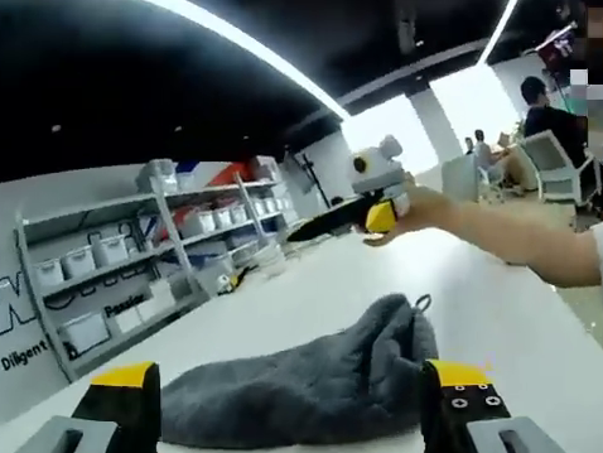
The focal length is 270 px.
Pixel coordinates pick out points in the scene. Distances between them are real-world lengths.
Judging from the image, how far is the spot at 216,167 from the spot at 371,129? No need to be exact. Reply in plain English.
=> Close to 3.7 m.
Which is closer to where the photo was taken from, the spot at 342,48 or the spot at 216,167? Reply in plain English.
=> The spot at 342,48 sits closer.
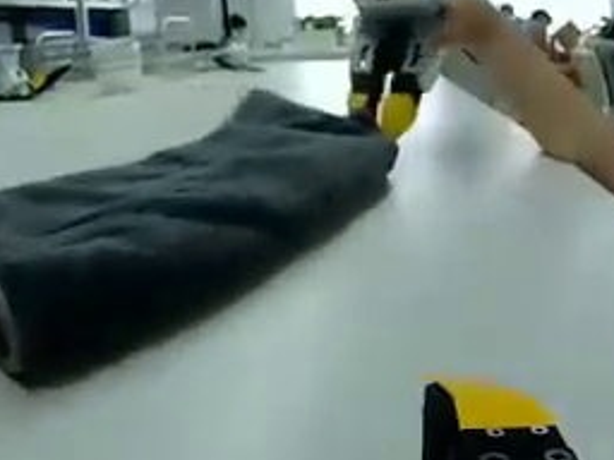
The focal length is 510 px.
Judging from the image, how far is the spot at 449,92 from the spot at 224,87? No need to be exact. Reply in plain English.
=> Close to 0.5 m.
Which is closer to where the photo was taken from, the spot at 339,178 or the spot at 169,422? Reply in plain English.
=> The spot at 169,422 sits closer.
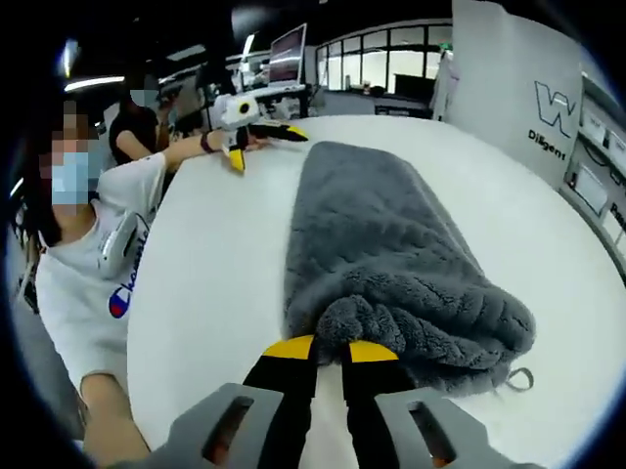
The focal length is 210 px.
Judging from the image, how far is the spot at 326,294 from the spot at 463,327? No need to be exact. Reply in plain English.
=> Close to 0.1 m.
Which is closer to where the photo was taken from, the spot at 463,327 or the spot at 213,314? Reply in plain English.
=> The spot at 463,327 sits closer.
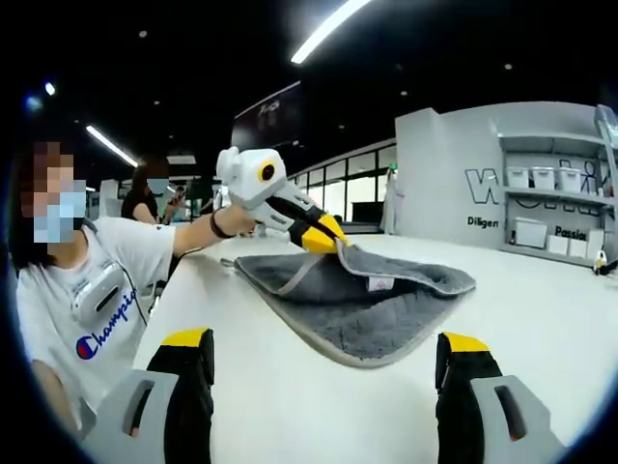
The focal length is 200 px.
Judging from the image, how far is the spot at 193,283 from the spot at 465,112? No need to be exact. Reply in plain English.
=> Close to 3.4 m.
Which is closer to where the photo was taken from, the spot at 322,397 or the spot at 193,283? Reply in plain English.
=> The spot at 322,397 sits closer.
